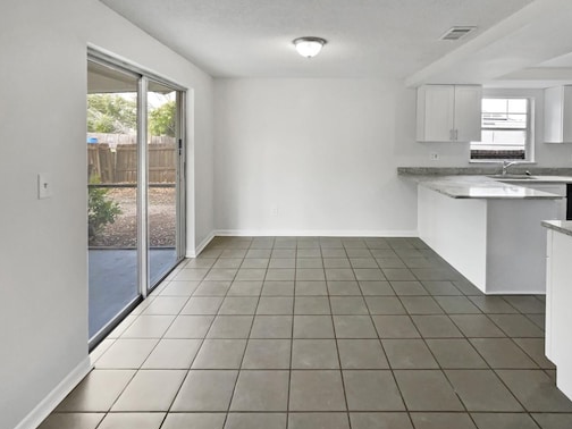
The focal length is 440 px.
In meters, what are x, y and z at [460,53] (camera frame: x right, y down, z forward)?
(1.73, -1.59, 4.26)

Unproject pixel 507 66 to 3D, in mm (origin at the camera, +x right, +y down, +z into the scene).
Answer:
(2341, -1562, 4518)

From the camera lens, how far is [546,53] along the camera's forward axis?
3904 mm

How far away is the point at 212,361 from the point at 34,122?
65.5 inches

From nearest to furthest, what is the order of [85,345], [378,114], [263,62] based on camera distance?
1. [85,345]
2. [263,62]
3. [378,114]

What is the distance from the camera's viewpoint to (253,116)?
6.37 metres

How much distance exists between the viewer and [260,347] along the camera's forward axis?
2928 millimetres

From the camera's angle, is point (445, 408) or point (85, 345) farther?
point (85, 345)

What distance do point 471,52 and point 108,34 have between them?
311cm

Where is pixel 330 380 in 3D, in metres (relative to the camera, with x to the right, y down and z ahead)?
(0.26, 0.94, 2.49)

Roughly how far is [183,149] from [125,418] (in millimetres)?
3513

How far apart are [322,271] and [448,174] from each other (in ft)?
8.98

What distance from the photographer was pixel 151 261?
4.84 m

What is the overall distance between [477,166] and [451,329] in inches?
150

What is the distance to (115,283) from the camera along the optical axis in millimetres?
3948

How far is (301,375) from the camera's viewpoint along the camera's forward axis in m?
2.56

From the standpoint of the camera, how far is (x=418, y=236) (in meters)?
6.35

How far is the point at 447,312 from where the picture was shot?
3475 mm

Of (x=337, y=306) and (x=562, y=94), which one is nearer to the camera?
(x=337, y=306)

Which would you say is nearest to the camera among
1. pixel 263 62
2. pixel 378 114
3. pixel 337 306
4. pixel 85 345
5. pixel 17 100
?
pixel 17 100

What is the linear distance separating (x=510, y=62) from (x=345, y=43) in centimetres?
172

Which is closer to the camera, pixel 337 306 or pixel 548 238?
pixel 548 238

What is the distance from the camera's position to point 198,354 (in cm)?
285
